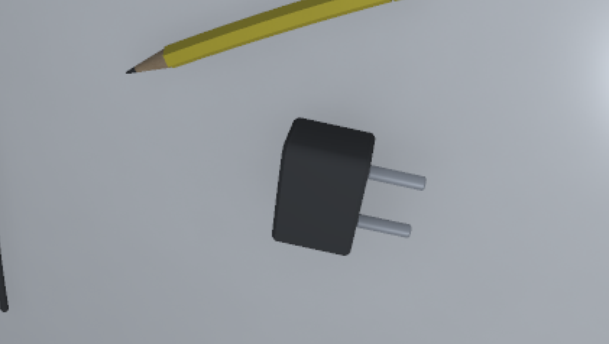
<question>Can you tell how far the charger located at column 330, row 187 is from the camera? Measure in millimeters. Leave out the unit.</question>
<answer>169</answer>
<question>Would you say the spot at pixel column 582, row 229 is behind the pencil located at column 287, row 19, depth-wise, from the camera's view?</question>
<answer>yes</answer>
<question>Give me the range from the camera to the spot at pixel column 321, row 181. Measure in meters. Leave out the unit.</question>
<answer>0.169</answer>
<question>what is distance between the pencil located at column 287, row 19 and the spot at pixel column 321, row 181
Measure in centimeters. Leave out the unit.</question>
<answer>4.6</answer>
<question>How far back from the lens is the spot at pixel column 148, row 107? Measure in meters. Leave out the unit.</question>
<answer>0.190</answer>
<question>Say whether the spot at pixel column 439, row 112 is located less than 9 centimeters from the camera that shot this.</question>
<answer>no</answer>
